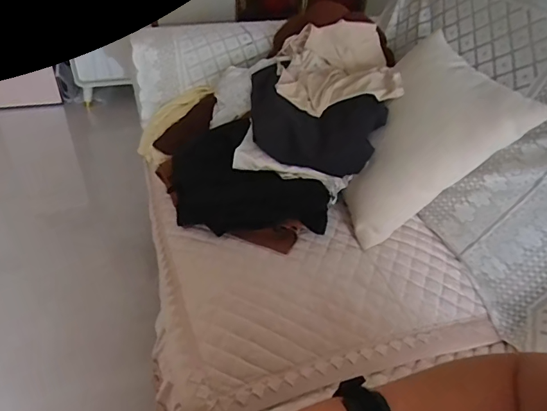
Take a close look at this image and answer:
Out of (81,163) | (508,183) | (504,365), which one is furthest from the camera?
(81,163)

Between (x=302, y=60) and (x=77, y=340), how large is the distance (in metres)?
0.987

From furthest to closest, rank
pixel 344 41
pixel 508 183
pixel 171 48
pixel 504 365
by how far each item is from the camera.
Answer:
pixel 171 48, pixel 344 41, pixel 508 183, pixel 504 365

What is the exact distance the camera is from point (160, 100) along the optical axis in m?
1.275

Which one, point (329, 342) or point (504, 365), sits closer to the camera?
point (504, 365)

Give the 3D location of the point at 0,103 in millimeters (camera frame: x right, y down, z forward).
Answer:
(-1348, -506, 2219)

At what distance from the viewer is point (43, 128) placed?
7.685 ft

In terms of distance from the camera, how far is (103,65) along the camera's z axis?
2141mm

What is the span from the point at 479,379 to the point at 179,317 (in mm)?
514

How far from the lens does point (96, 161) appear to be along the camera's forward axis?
2.466m

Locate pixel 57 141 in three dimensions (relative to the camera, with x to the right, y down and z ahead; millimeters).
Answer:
(-1149, -340, 2387)

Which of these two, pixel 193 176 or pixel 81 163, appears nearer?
pixel 193 176

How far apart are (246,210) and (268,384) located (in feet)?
1.106

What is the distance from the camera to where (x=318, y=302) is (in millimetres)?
784

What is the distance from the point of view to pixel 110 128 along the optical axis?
7.778ft

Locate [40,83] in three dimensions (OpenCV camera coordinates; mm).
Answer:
(-1153, -604, 2216)

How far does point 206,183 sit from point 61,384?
24.62 inches

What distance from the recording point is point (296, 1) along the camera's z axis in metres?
2.170

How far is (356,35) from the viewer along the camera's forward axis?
1110 millimetres

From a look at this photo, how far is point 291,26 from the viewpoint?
1.197 meters

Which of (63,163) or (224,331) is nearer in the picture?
(224,331)

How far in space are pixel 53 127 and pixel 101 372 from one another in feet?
5.407

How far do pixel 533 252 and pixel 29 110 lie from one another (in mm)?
2323
